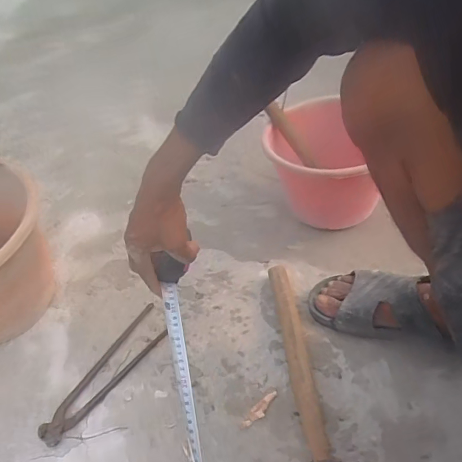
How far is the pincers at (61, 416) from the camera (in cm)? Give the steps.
Edges: (153, 307), (38, 434)
Actual size ≈ 24.6 cm
Apparent size = √((153 - 38)² + (434 - 307)²) = 171 px
Focal length ≈ 430 px
Depth = focal length · actual size / apparent size = 430 · 24.6 / 171 = 61.9 cm
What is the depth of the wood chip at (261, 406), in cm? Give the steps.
Edges: (242, 427), (277, 394)
Actual size ≈ 6.4 cm
Apparent size = √((277 - 242)² + (427 - 394)²) = 48 px
Depth = focal length · actual size / apparent size = 430 · 6.4 / 48 = 57.3 cm
